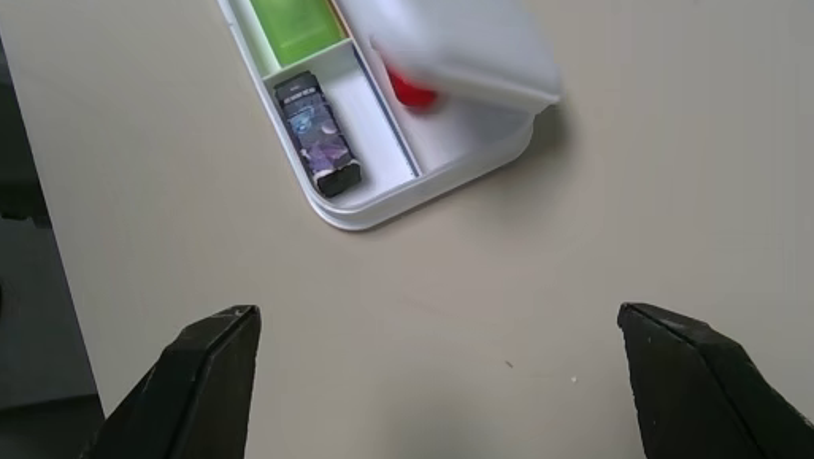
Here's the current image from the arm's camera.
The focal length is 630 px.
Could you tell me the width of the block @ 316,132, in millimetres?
roughly 16 millimetres
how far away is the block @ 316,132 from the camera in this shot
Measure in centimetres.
roughly 21 centimetres
